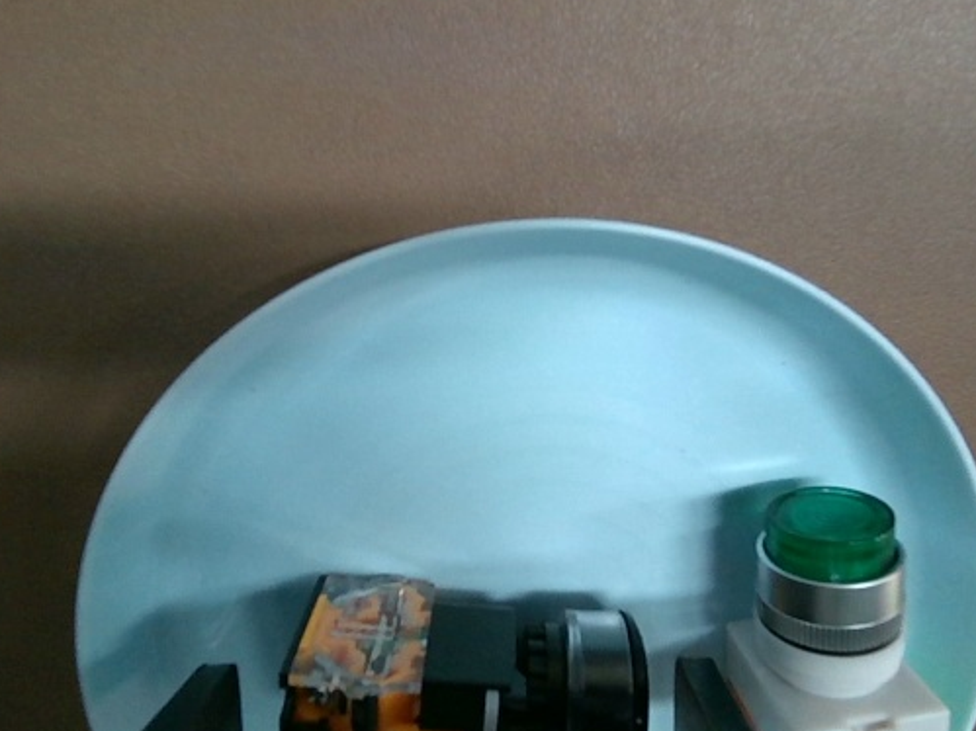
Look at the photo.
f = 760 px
Question: Compute the left/right, up/down and forward/back components of the move to the light blue plate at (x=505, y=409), in the hand frame. No need to be exact.
Answer: 1 cm right, 6 cm up and 1 cm back, relative to the hand.

